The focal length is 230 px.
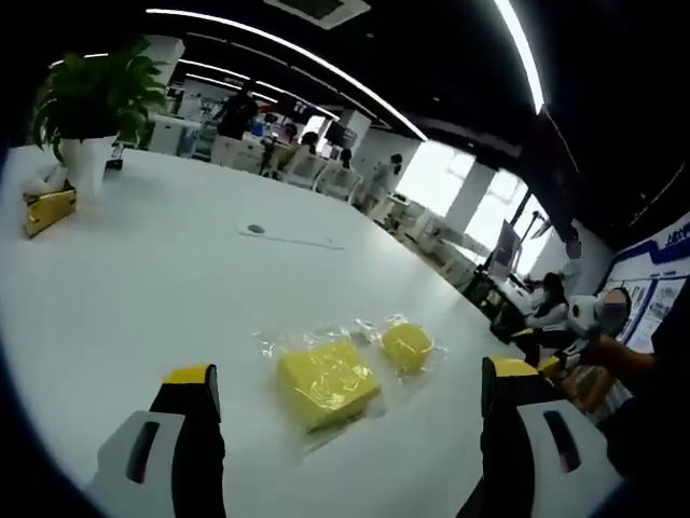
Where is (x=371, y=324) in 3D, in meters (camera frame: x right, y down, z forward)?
(0.036, 0.109, 0.373)

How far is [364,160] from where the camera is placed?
21.879ft

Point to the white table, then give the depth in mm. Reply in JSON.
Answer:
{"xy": [162, 291], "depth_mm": 206}

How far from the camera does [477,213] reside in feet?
14.40

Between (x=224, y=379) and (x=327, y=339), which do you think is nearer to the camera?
(x=224, y=379)

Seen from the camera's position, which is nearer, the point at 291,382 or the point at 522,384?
the point at 522,384

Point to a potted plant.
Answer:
(92,108)

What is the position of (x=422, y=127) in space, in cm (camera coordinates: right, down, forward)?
(185.0, -335.6, 495.0)

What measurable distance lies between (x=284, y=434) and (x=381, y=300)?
339 millimetres

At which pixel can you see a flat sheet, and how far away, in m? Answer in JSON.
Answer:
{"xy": [291, 235], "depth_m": 0.531}

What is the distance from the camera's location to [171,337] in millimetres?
171

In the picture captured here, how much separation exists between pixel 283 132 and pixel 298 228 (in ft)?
10.19

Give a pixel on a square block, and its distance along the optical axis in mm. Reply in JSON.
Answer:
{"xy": [327, 381], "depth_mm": 185}

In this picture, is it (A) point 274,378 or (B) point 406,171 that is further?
(B) point 406,171

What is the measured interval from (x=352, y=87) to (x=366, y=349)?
231.83 inches

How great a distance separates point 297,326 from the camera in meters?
0.29

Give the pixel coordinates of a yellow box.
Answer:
(49, 208)

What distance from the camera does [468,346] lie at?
0.45 m

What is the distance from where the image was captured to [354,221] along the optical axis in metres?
0.95

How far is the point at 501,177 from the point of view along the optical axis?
13.099 feet

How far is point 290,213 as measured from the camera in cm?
67.6

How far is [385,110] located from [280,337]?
6.57 meters
